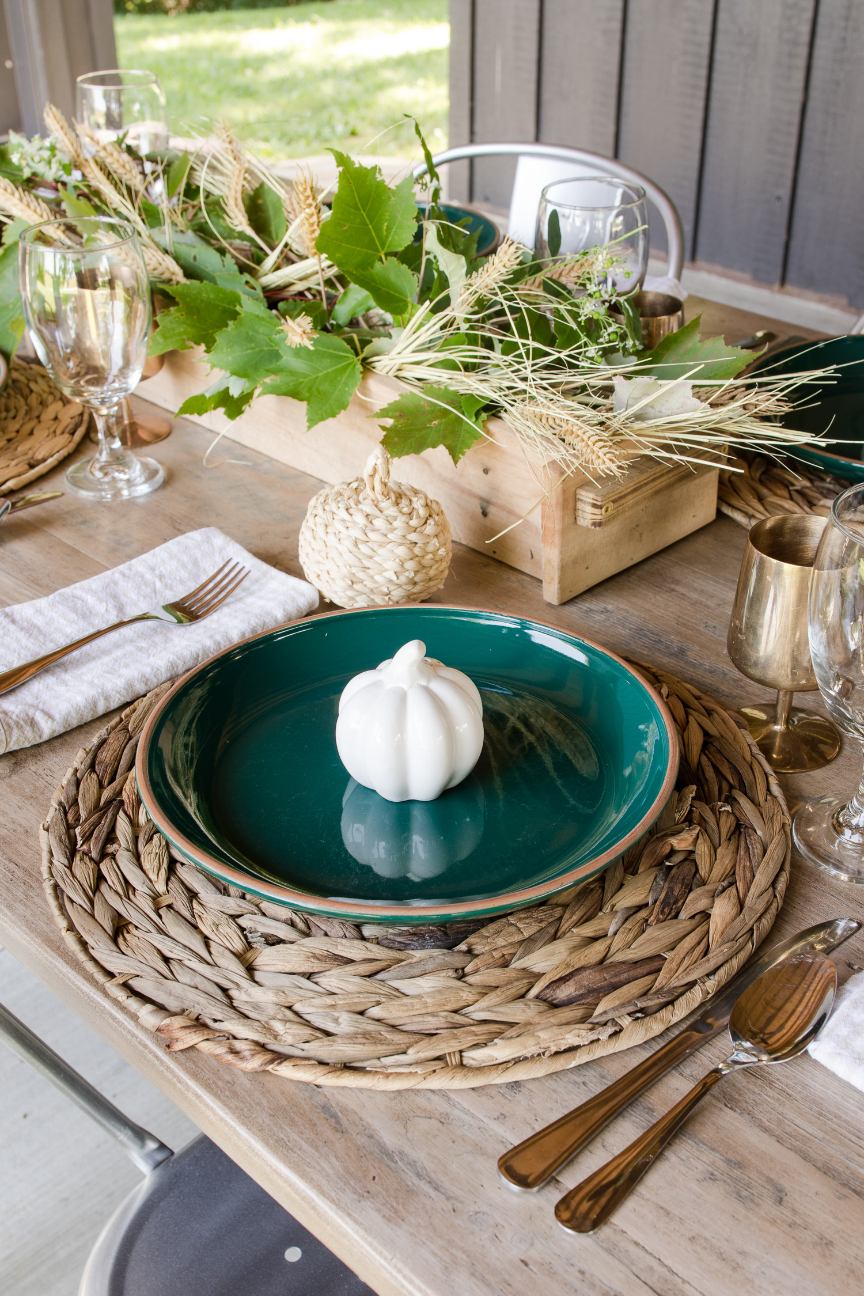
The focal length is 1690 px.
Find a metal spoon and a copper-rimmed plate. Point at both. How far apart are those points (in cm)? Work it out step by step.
Metal spoon: at (754, 1042), depth ~ 75.0 cm
Copper-rimmed plate: at (382, 851), depth ~ 82.1 cm
Difference in the image plane ~ 18.4 cm
Depth difference = 82.1 - 75.0 = 7.1 cm
Straight-line distance = sqrt(difference in the image plane**2 + depth difference**2) = sqrt(18.4**2 + 7.1**2) = 19.7 cm
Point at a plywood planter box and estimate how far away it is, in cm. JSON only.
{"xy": [476, 484], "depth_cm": 111.4}
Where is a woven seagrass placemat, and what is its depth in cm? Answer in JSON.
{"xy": [430, 970], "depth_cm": 77.4}
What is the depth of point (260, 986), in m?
0.77
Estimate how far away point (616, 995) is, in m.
0.76
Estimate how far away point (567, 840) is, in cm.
82.8
